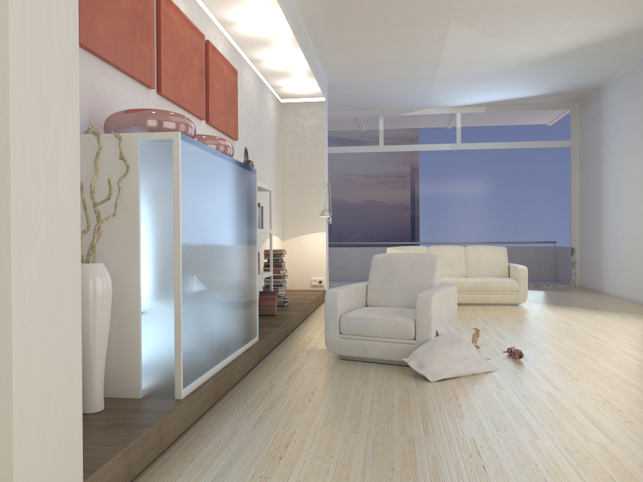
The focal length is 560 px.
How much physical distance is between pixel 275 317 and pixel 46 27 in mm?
4417

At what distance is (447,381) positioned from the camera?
3844 mm

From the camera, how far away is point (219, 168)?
3556 millimetres

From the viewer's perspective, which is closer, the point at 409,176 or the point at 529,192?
the point at 529,192

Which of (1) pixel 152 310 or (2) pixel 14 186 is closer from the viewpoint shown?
(2) pixel 14 186

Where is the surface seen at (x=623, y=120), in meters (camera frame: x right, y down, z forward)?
(4.72, -1.89, 8.70)

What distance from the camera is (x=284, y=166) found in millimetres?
8977

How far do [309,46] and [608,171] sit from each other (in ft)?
18.2

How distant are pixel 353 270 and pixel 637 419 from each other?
9573 millimetres

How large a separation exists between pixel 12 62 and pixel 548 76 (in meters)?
8.95

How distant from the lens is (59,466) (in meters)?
1.79

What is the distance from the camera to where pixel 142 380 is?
2929 millimetres

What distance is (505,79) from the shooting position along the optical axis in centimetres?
915

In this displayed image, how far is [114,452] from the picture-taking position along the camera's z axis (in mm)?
2187

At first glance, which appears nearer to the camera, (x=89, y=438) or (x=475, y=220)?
(x=89, y=438)

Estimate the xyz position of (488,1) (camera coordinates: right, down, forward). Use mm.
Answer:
(1830, -2630, 6113)

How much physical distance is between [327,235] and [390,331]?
192 inches

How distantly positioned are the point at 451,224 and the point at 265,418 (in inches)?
343

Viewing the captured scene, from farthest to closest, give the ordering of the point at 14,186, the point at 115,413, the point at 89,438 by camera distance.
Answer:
the point at 115,413 → the point at 89,438 → the point at 14,186

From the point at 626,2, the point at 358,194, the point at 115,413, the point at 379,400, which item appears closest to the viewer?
the point at 115,413

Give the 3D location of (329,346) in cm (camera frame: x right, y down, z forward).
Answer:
(6, 87, 459)

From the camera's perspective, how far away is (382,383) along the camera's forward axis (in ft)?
12.5

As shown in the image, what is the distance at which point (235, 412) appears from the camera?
3.20 meters
